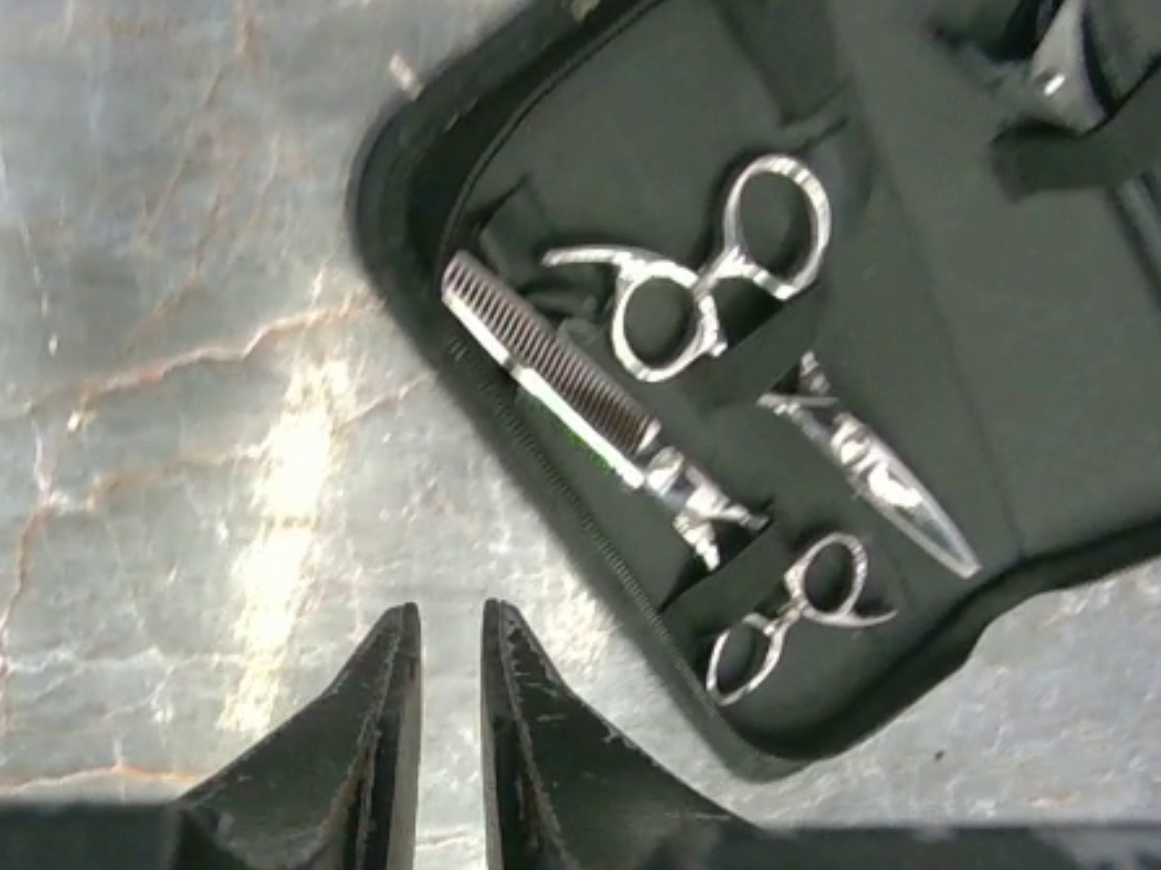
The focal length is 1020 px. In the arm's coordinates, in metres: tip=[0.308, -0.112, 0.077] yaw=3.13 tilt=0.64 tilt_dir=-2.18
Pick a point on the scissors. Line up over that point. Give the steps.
Scissors: pixel (640, 268)
Spot straight below the gripper: (324, 482)
Error right in the image ≈ 0.067 m
Error up in the image ≈ 0.040 m
Image right, in the arm's axes = (cos(yaw), sin(yaw)) = (cos(3.13), sin(3.13)) = (-1.000, 0.012)
Image up, in the arm's axes = (-sin(yaw), cos(yaw)) = (-0.012, -1.000)
Move = error right × image right + error up × image up = 0.067 × (-1.000, 0.012) + 0.040 × (-0.012, -1.000) = (-0.067, -0.039) m
Target = tip + move = (0.308, -0.112) + (-0.067, -0.039) = (0.241, -0.151) m
Length of the move = √((-0.067)² + (-0.039)²) = 0.078 m
Lined up before moving (within 0.02 m)? 0.078 ≥ 0.02, so no
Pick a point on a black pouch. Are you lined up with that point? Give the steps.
Black pouch: pixel (993, 320)
Spot straight below the gripper: (324, 482)
Error right in the image ≈ 0.173 m
Error up in the image ≈ 0.021 m
Image right, in the arm's axes = (cos(yaw), sin(yaw)) = (cos(3.13), sin(3.13)) = (-1.000, 0.012)
Image up, in the arm's axes = (-sin(yaw), cos(yaw)) = (-0.012, -1.000)
Move = error right × image right + error up × image up = 0.173 × (-1.000, 0.012) + 0.021 × (-0.012, -1.000) = (-0.173, -0.019) m
Target = tip + move = (0.308, -0.112) + (-0.173, -0.019) = (0.135, -0.131) m
Length of the move = √((-0.173)² + (-0.019)²) = 0.174 m
Lined up (within 0.02 m)? 0.174 ≥ 0.02, so no
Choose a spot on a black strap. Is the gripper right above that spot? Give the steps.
Black strap: pixel (1037, 159)
Spot straight below the gripper: (324, 482)
Error right in the image ≈ 0.154 m
Error up in the image ≈ 0.061 m
Image right, in the arm's axes = (cos(yaw), sin(yaw)) = (cos(3.13), sin(3.13)) = (-1.000, 0.012)
Image up, in the arm's axes = (-sin(yaw), cos(yaw)) = (-0.012, -1.000)
Move = error right × image right + error up × image up = 0.154 × (-1.000, 0.012) + 0.061 × (-0.012, -1.000) = (-0.155, -0.059) m
Target = tip + move = (0.308, -0.112) + (-0.155, -0.059) = (0.153, -0.171) m
Length of the move = √((-0.155)² + (-0.059)²) = 0.166 m
Lined up (within 0.02 m)? 0.166 ≥ 0.02, so no
